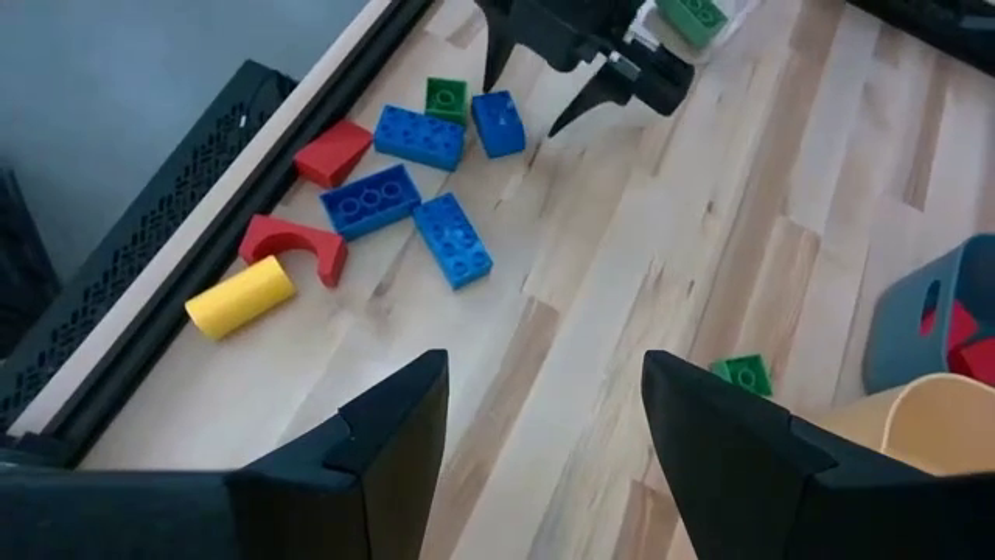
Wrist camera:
If I add a logo on one half, which half keeps it off the red block at (327, 161), right or left?
=> Right
With x increasing rightward, is the step dx from the red block at (327, 161) to the image centre positive?
=> Yes
